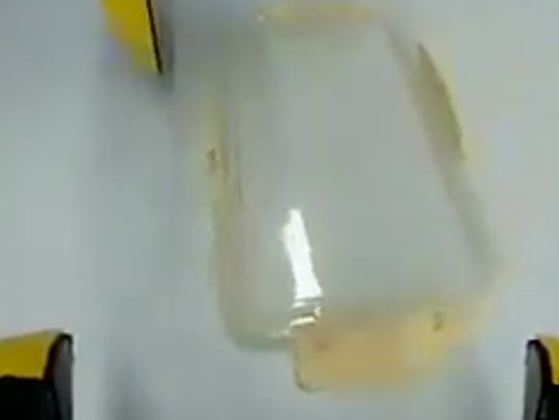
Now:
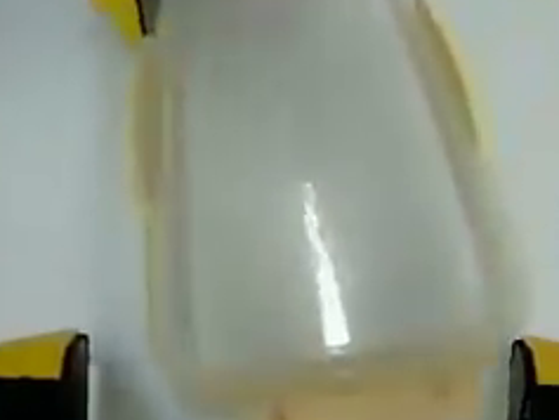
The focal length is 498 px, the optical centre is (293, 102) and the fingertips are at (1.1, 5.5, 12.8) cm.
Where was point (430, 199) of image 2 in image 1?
[426, 202]
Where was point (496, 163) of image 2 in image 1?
[485, 190]
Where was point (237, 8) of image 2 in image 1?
[250, 53]
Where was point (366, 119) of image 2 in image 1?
[371, 139]
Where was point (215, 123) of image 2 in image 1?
[230, 144]
